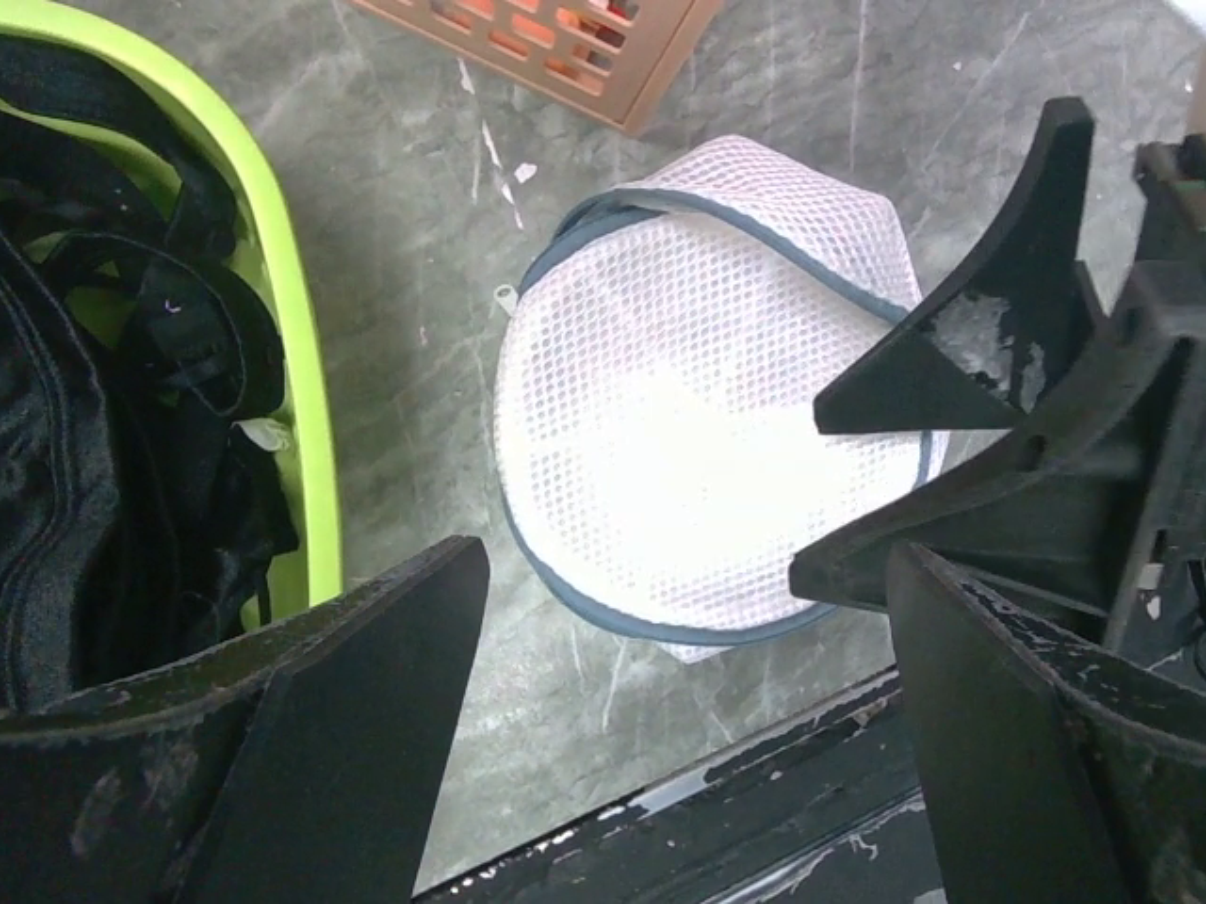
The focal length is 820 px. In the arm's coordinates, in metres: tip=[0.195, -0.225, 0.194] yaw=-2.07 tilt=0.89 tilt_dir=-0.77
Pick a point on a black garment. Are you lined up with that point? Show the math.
Black garment: pixel (53, 396)
Spot straight below the gripper: (567, 489)
Offset right in the picture ~ -0.150 m
Offset up in the picture ~ 0.030 m
Picture right, in the arm's axes = (cos(yaw), sin(yaw)) = (cos(-2.07), sin(-2.07)) = (-0.479, -0.878)
Picture up, in the arm's axes = (-sin(yaw), cos(yaw)) = (0.878, -0.479)
Move = offset right * picture right + offset up * picture up = -0.150 * (-0.479, -0.878) + 0.030 * (0.878, -0.479) = (0.098, 0.117) m
New position = tip + move = (0.195, -0.225) + (0.098, 0.117) = (0.293, -0.108) m
Distance to move = sqrt(0.098**2 + 0.117**2) = 0.153 m
Lined up (within 0.02 m)? 0.153 >= 0.02, so no
